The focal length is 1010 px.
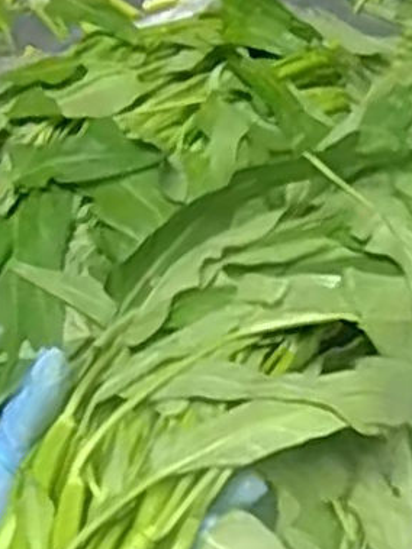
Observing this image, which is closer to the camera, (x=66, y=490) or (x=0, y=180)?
(x=66, y=490)

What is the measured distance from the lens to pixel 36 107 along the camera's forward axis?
60.8cm

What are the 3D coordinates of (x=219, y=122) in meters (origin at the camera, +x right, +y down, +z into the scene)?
(0.007, -0.081, 0.538)

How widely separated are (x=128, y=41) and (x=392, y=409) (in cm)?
33.2

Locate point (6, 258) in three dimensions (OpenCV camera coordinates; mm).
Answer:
(-108, -8, 546)

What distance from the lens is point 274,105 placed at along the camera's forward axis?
585 millimetres

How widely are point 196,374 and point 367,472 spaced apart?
0.295 ft

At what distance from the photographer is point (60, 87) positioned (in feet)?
2.014

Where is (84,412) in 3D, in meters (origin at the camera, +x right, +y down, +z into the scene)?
(-0.050, 0.057, 0.417)

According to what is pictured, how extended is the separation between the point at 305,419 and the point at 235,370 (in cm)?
4.5

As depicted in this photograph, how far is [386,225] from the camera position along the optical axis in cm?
46.9

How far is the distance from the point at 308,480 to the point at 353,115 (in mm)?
246

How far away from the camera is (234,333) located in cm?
43.3

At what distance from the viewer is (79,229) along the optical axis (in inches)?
22.03

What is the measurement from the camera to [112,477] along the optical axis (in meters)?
0.396

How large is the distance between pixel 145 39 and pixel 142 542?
1.250 feet

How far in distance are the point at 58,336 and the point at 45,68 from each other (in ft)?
0.640

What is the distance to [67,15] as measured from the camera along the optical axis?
0.763 m

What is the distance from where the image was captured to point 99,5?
2.519 feet
